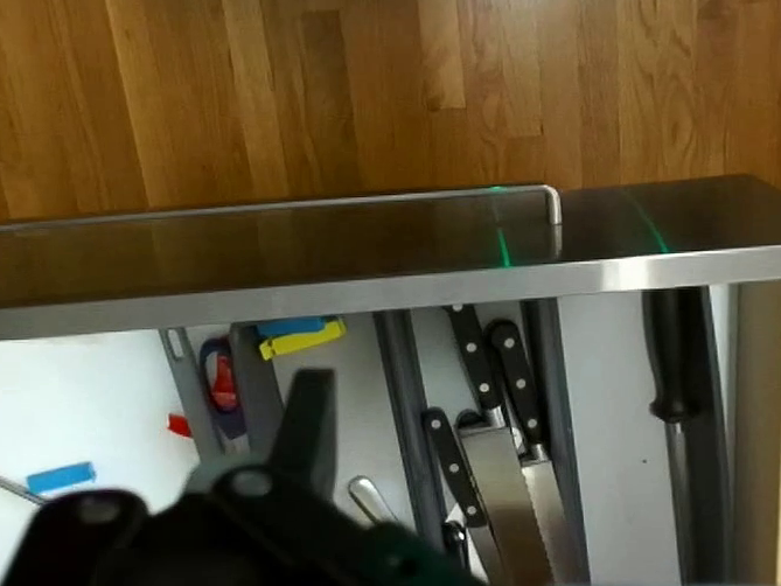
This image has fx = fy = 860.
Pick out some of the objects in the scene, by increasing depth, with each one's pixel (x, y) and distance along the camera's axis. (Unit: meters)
1. black handled knife: [663, 309]; 0.602 m
2. yellow and blue clip: [288, 336]; 0.609 m
3. black handled knife: [467, 330]; 0.612 m
4. black handled knife: [521, 390]; 0.626 m
5. black handled knife: [441, 437]; 0.645 m

